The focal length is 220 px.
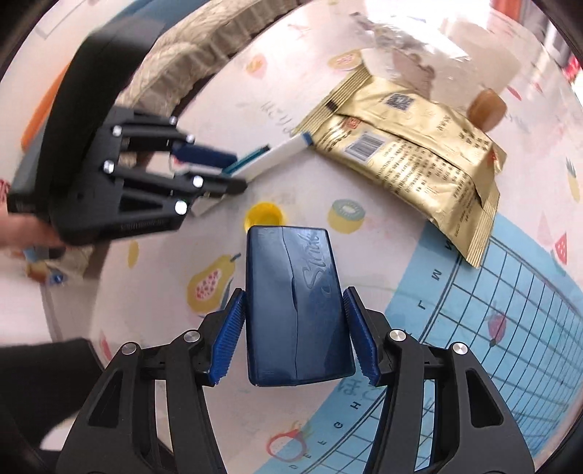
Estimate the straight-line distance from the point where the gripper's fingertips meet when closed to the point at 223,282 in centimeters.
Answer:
7.3

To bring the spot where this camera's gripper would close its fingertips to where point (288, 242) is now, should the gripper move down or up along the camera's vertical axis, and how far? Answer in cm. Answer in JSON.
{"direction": "up", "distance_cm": 3.4}

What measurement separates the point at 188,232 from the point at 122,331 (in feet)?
0.55

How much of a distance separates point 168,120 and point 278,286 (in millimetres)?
165

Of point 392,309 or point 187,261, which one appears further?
point 187,261

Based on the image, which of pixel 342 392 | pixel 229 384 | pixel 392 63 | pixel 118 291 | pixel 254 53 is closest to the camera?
pixel 342 392

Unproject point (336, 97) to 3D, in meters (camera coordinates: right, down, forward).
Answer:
(0.040, -0.138, 0.186)

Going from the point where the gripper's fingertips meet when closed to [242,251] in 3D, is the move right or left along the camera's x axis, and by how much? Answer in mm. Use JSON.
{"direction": "left", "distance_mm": 43}

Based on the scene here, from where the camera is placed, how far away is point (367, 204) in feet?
0.51

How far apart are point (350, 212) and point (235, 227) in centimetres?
9.4

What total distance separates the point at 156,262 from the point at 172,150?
0.12 metres

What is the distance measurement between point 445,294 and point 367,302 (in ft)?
0.19

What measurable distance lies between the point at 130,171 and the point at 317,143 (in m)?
0.15

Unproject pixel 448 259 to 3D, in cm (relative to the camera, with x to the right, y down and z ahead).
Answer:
(10.9, 1.5, 13.0)

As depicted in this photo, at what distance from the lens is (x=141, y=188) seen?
0.11m

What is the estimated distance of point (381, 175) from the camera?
0.15 m

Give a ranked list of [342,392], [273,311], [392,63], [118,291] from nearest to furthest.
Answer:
[273,311], [342,392], [392,63], [118,291]

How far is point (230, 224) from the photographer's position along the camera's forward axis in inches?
7.21

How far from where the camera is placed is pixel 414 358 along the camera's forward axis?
61mm

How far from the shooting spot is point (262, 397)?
5.55 inches

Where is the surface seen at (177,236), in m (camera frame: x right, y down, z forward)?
(-0.115, -0.001, 0.197)

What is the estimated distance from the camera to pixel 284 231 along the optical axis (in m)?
0.14

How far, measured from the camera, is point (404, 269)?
138mm

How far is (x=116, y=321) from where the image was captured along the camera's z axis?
0.667ft

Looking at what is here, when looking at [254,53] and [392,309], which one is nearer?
[392,309]

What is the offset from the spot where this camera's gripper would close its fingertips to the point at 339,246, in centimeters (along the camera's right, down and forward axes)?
(3.0, -3.0, 2.5)
